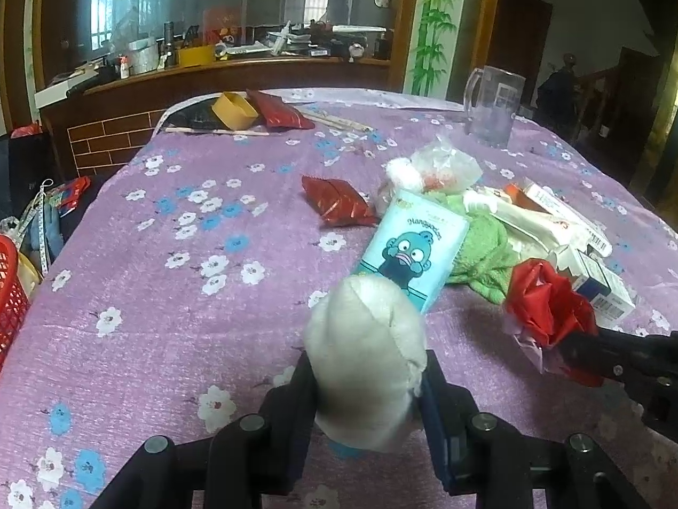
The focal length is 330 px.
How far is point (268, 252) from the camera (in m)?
0.252
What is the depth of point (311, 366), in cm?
10.6
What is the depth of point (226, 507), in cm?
4.6
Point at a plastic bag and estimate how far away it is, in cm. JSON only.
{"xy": [438, 167], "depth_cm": 24.4}
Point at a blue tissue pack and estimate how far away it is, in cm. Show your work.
Location: (417, 241)
Edges: (377, 230), (451, 269)
Apparent span = √((451 − 377)² + (269 − 230)²) = 84 px
Actual span ≈ 5.5 cm
Depth = focal length × actual span / apparent span = 330 × 5.5 / 84 = 21.6 cm
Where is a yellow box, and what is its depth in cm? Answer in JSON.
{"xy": [236, 113], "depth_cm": 43.2}
